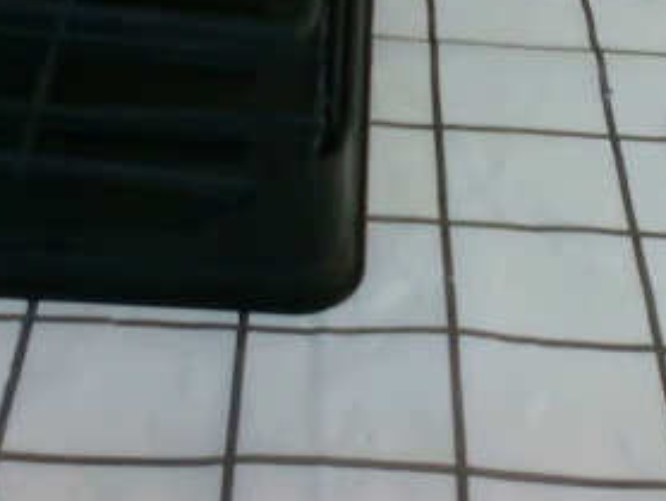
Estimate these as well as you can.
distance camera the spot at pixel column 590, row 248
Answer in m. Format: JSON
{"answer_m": 0.392}
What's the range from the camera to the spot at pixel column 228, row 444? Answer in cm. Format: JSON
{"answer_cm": 33.7}
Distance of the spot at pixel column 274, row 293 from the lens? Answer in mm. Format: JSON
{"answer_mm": 363}
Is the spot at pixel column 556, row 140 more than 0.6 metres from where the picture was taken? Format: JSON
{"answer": false}
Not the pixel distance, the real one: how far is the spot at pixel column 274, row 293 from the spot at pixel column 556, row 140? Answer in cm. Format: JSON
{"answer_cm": 11.1}
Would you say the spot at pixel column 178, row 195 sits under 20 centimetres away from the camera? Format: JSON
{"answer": false}
